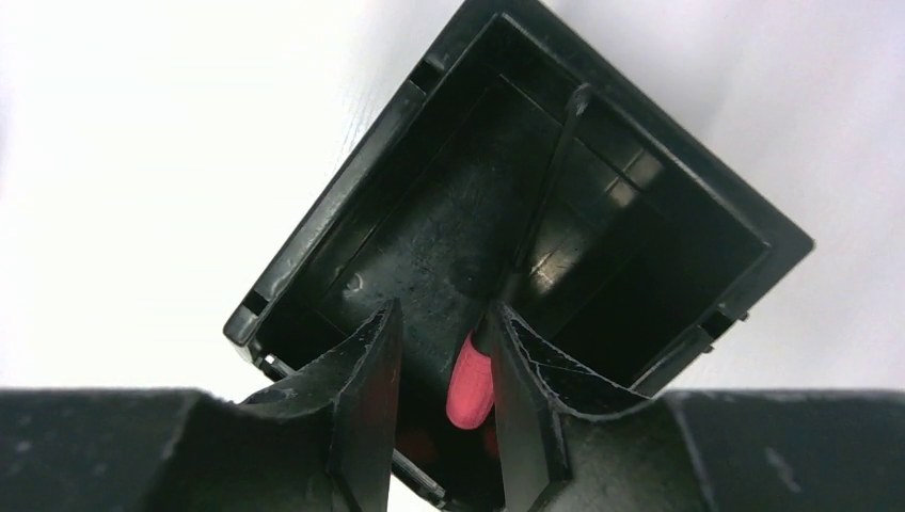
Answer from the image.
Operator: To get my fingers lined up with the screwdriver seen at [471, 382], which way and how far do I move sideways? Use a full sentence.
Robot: The left-right offset of the screwdriver seen at [471, 382] with respect to the end effector is 0.011 meters right.
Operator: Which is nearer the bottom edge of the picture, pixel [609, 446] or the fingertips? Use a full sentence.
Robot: Pixel [609, 446] is closer to the bottom edge than the fingertips.
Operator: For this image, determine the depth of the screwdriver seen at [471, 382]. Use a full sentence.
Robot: Looking through the camera, the screwdriver seen at [471, 382] is about 0.198 meters away.
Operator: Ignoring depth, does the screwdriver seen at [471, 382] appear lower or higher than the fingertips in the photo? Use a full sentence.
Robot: The screwdriver seen at [471, 382] is lower in the photo.
